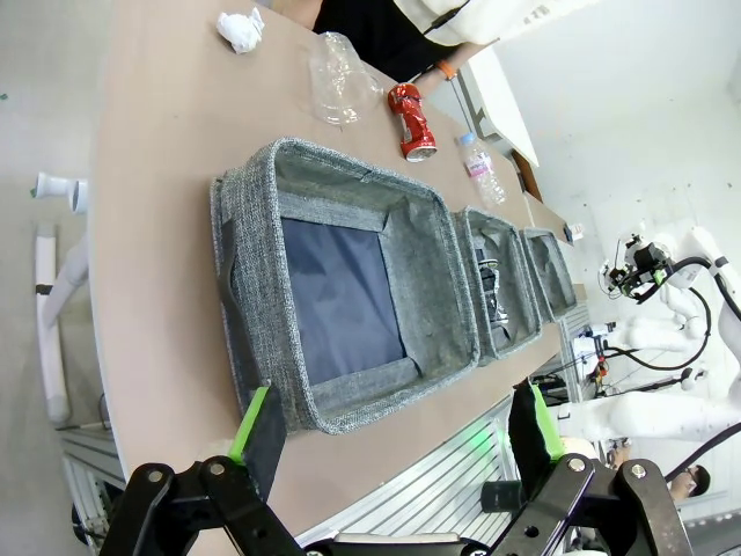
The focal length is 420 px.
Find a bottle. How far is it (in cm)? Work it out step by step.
Location: (477, 159)
Edges: (465, 134), (496, 204)
Size in the image = √((496 − 465)² + (204 − 134)²) = 77 px
Actual size ≈ 16.7 cm
Depth = focal length × actual size ÷ size in the image = 420 × 16.7 ÷ 77 = 91.1 cm
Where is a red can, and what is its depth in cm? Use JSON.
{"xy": [405, 99], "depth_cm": 63.3}
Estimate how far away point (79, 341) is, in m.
0.848
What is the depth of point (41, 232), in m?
0.842
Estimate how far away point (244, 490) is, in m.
0.089
